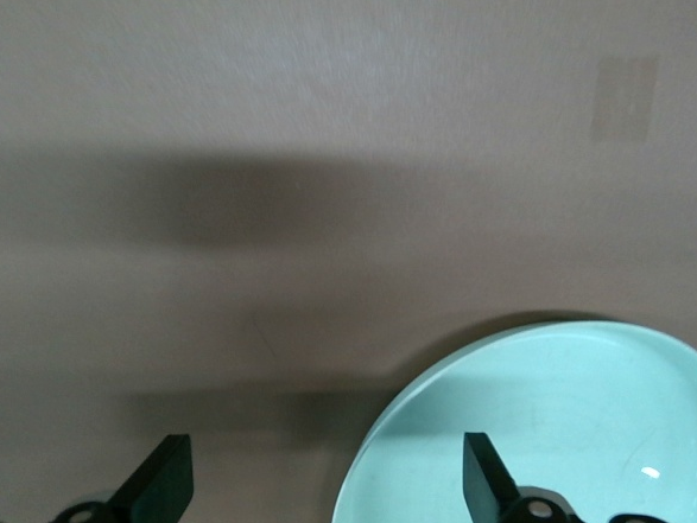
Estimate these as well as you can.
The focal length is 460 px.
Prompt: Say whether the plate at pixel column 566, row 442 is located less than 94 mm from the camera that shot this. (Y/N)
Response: N

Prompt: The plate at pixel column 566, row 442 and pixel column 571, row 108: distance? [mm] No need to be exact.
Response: 140 mm

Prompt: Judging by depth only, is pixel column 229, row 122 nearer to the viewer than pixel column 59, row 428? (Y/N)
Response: Y

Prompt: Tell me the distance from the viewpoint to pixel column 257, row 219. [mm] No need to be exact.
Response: 159 mm

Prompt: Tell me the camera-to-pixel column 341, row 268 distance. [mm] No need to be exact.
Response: 167 mm

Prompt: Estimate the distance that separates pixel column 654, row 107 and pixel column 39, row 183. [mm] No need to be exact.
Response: 210 mm

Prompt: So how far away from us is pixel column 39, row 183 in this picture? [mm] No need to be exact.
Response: 147 mm

